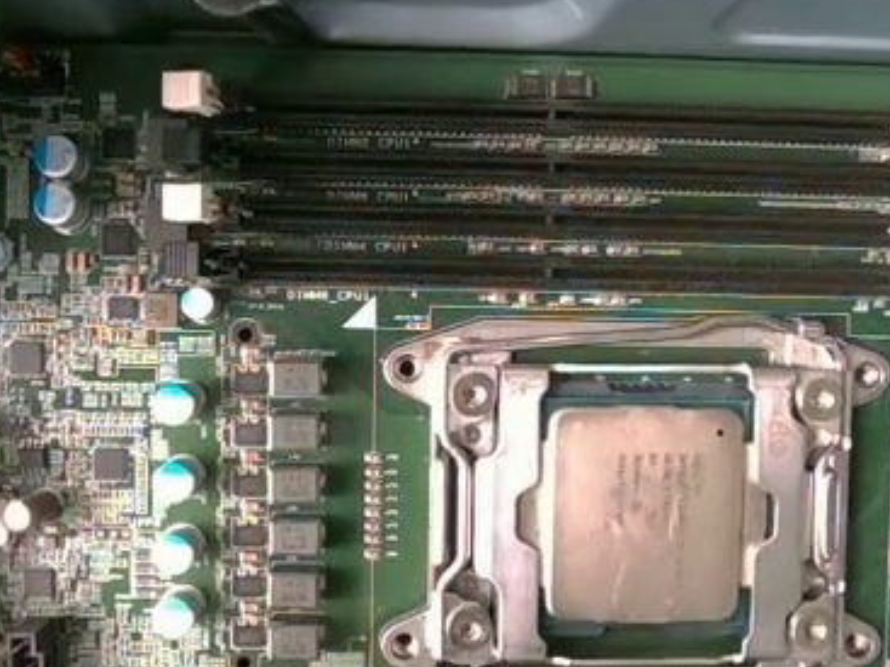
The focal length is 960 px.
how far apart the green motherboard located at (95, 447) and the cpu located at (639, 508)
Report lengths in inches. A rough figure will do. Roughly 4 inches.
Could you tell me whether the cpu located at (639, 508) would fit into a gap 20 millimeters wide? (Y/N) N
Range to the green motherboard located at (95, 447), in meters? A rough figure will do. Close to 0.19 meters.
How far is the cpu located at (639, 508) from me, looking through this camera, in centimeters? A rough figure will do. Roughly 19 centimeters from the viewpoint.
